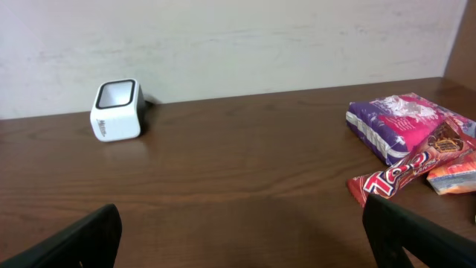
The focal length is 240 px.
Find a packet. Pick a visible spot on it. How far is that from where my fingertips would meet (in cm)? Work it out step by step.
Where the fingertips would meet: at (235, 221), depth ≈ 9.5 cm
Packet: at (447, 144), depth ≈ 29.8 cm
Forward = object depth - fingertip depth = 29.8 - 9.5 = 20.3 cm
Right of the fingertips ≈ 26.4 cm
Down from the fingertips ≈ -2.1 cm
Straight-line distance = √(forward² + right² + down²) = √(20.3² + 26.4² + (-2.1)²) = 33.4 cm
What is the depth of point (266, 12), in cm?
51.5
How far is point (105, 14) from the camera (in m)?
0.50
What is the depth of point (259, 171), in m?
0.37
